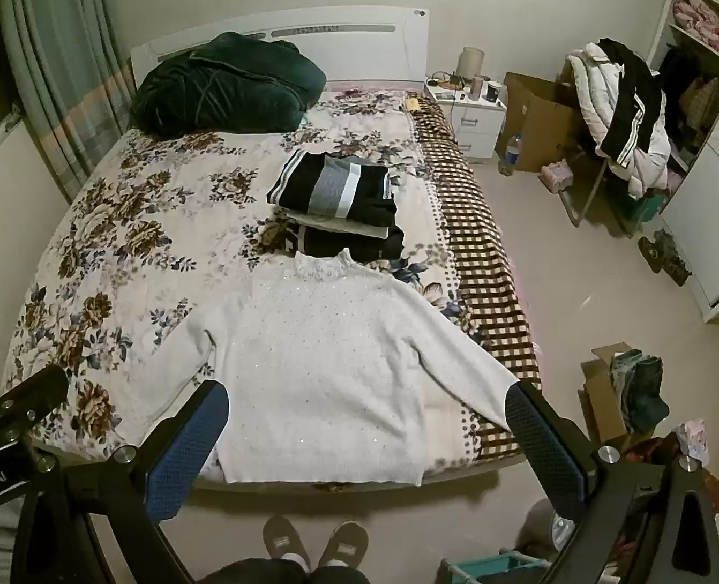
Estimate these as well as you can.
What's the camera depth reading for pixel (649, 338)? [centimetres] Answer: Relative to the camera, pixel (649, 338) sits at a depth of 120.3 cm.
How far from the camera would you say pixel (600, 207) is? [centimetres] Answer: Along the camera's viewing axis, pixel (600, 207) is 171.5 cm out.
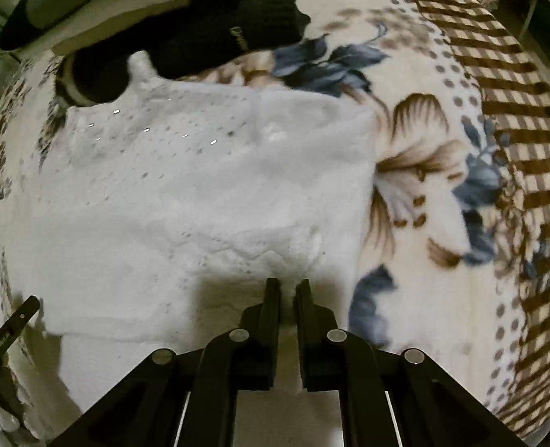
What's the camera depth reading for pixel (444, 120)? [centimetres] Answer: Relative to the camera, pixel (444, 120) sits at a depth of 19.6 cm.
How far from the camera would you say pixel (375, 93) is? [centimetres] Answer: Along the camera's viewing axis, pixel (375, 93) is 21.4 cm out.
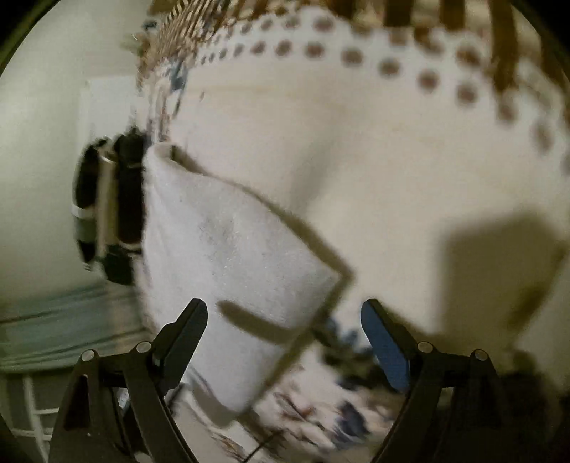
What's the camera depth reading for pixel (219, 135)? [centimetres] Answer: Relative to the camera, pixel (219, 135) sits at a depth of 16.2 cm.
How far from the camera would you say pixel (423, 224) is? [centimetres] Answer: Along the camera's viewing axis, pixel (423, 224) is 7.5 cm out.
